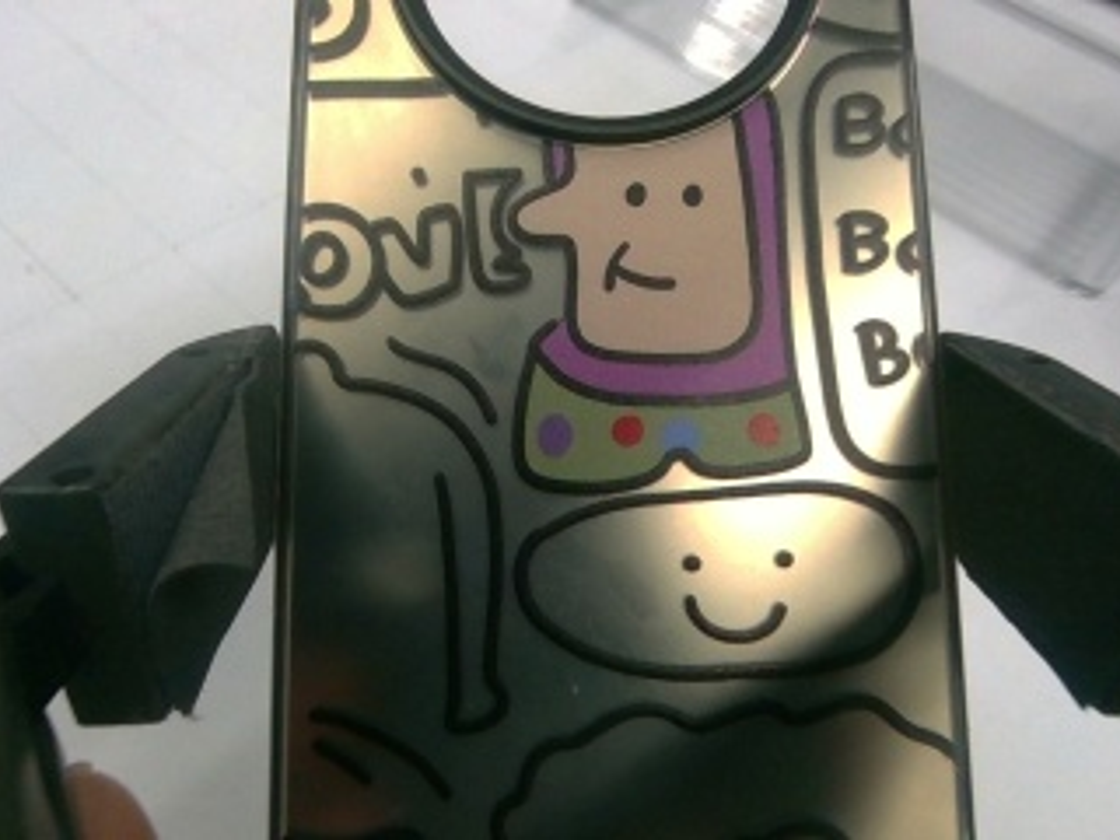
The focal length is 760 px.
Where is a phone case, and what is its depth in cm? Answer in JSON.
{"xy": [621, 617], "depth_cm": 8.1}
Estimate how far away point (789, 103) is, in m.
0.090
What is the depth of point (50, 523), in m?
0.062
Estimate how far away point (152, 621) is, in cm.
6.9
